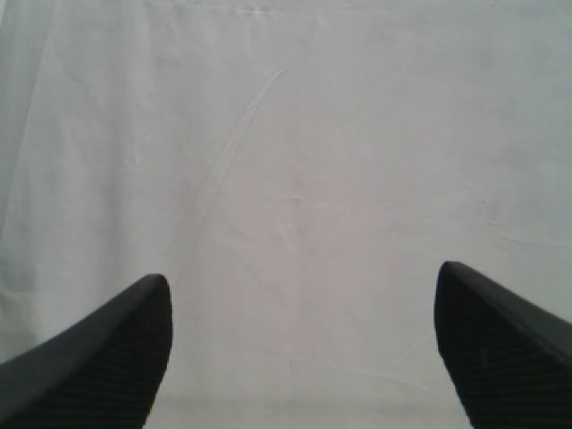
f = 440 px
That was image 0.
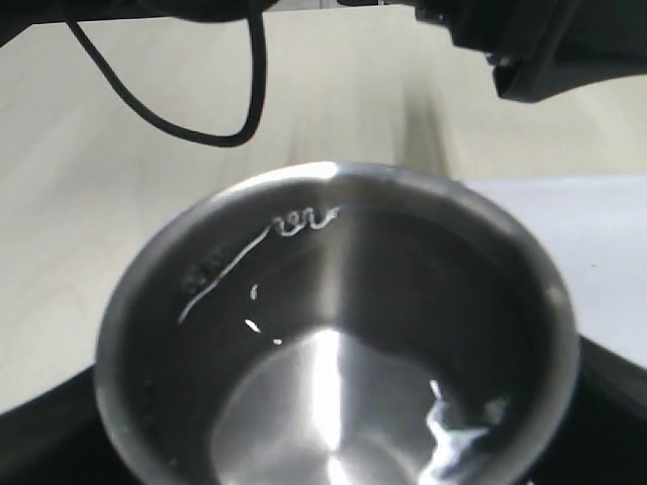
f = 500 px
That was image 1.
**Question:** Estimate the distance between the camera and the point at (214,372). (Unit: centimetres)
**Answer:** around 10.0 centimeters

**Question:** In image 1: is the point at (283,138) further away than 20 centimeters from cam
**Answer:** yes

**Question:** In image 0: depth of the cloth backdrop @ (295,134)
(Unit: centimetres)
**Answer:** around 82.6 centimeters

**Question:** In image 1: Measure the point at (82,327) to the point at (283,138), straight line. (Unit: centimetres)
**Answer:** around 14.0 centimeters

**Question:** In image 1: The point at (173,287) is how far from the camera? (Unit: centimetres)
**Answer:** around 9.0 centimeters

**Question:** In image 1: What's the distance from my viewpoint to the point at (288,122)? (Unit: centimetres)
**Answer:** around 28.8 centimeters

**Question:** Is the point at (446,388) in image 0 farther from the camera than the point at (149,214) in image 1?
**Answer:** yes

